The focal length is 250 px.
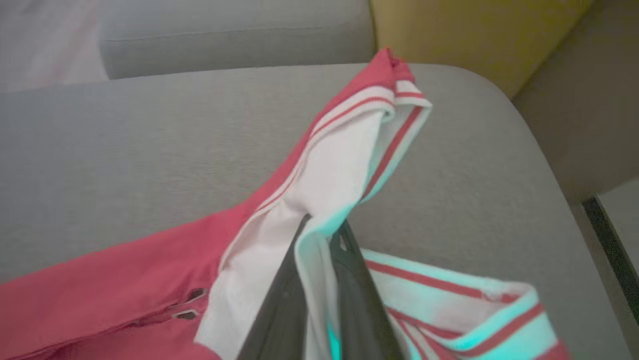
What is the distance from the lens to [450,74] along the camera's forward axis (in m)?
0.342

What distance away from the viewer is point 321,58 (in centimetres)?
47.9

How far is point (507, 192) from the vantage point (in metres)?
0.250

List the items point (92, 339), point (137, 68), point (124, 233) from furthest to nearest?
point (137, 68)
point (124, 233)
point (92, 339)

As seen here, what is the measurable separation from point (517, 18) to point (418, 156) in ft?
1.065

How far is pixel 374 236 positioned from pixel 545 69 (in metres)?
0.534

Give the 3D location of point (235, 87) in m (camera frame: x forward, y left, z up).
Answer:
(0.320, 0.110, 0.147)

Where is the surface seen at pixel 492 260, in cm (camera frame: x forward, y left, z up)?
(21.8, -15.5, -5.5)

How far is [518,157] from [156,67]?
62.0 cm

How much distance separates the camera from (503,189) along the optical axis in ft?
0.825

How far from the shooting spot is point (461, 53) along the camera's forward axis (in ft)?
1.374

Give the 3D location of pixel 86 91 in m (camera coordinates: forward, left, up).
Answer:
(0.329, 0.325, 0.151)

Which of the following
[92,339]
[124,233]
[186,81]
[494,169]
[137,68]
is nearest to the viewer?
[92,339]

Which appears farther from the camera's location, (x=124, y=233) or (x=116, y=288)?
(x=124, y=233)

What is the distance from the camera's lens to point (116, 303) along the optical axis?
182 millimetres

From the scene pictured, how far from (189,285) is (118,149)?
0.626 feet

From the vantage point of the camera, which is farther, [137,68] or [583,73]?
[137,68]

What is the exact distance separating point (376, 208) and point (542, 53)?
0.472m

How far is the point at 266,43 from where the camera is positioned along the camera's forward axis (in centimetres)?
45.6

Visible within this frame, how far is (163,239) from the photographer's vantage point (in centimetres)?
20.5

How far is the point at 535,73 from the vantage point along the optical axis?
1.545 ft

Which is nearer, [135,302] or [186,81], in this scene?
[135,302]

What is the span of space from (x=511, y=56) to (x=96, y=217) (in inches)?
25.51
